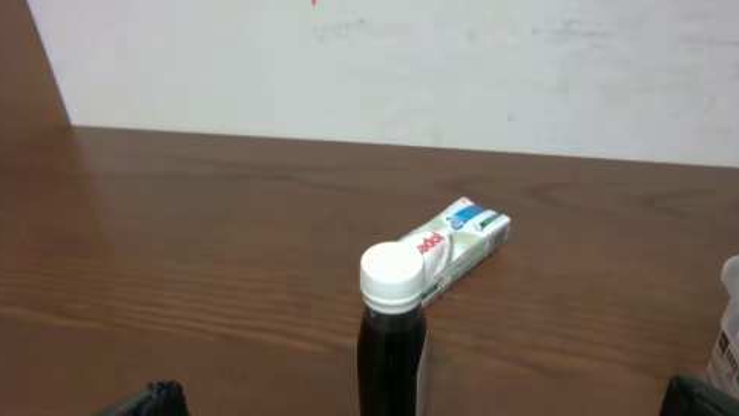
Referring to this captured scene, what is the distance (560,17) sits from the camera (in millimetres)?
518

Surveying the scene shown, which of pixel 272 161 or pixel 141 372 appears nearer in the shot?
pixel 141 372

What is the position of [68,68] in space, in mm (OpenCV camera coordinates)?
(-383, -178, 675)

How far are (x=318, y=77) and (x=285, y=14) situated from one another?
76mm

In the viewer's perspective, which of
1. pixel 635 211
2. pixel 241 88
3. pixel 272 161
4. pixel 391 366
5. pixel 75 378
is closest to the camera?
pixel 391 366

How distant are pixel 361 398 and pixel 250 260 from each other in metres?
0.198

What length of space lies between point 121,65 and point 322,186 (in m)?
0.327

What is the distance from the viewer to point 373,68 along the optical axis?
0.588 metres

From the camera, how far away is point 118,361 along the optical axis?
331mm

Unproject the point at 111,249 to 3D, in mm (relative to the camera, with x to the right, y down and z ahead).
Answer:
(-221, 36, 447)

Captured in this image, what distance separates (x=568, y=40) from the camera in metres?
0.526

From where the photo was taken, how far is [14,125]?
24.90 inches

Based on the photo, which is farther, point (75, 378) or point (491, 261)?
point (491, 261)

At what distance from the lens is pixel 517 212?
0.479 meters

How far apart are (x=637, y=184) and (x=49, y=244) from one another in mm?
576

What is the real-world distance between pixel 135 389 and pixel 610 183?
480mm

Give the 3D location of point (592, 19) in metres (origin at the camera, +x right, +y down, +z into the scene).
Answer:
(0.235, -0.199, 0.511)

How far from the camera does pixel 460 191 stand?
52.0 centimetres

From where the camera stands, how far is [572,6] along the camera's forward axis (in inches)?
20.08

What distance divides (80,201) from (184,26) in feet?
0.779

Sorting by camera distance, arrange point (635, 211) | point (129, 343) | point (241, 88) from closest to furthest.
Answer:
1. point (129, 343)
2. point (635, 211)
3. point (241, 88)

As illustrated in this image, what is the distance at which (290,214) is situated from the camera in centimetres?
48.9

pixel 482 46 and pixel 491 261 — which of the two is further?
pixel 482 46
